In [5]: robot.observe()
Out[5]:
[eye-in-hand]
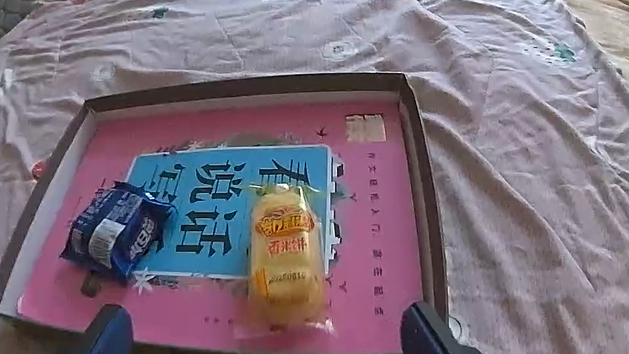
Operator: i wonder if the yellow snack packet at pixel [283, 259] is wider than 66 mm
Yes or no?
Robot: No.
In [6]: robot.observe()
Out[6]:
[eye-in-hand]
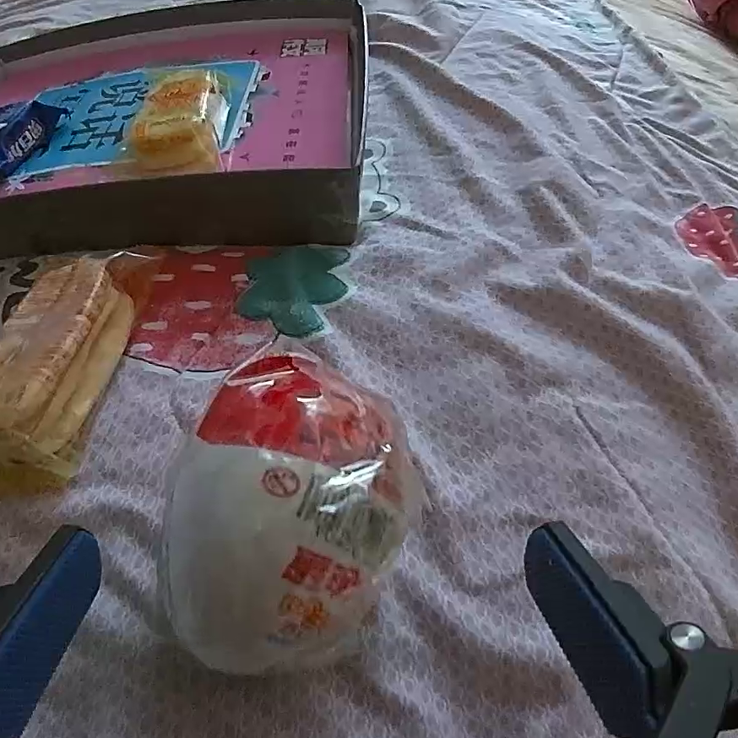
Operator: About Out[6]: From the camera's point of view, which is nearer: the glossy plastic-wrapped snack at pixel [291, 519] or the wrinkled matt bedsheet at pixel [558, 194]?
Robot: The glossy plastic-wrapped snack is in front.
